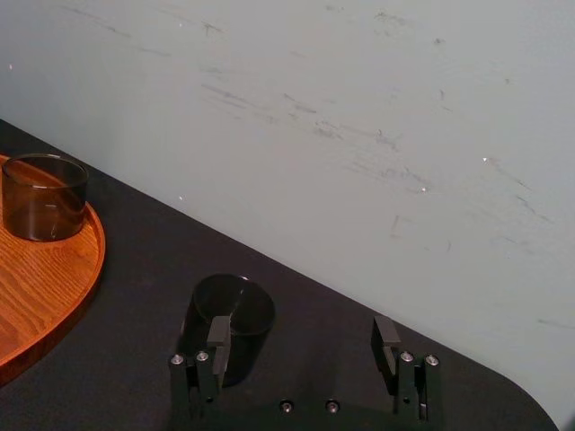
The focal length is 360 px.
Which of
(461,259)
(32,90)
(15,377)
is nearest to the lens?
(15,377)

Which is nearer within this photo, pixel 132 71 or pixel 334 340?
pixel 334 340

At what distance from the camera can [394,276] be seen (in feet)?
1.402

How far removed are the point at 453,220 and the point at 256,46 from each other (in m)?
0.288

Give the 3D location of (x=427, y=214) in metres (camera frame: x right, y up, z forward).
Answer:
(0.153, 0.008, 0.392)

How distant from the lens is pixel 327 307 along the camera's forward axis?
40.8 centimetres

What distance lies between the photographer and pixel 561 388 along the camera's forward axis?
0.412 meters

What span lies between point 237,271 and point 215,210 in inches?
4.16

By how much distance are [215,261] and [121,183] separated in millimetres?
191

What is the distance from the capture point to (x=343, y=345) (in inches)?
14.20

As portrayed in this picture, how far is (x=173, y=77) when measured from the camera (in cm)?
42.6

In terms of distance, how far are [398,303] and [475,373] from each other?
0.113m

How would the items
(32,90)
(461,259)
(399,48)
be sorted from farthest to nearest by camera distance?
(32,90) → (461,259) → (399,48)

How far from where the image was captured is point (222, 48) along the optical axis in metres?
0.397

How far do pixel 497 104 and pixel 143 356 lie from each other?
1.265 feet

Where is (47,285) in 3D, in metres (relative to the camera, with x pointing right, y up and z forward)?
(-0.200, -0.053, 0.289)

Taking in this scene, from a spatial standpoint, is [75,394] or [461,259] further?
[461,259]

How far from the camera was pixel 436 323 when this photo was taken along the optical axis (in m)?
0.432

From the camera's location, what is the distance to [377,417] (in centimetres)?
12.1

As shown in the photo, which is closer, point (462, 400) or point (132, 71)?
point (462, 400)

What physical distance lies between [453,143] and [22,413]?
16.08 inches

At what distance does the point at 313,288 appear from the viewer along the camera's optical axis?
431 mm

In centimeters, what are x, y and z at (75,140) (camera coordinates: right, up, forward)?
(-30.7, 11.5, 50.2)
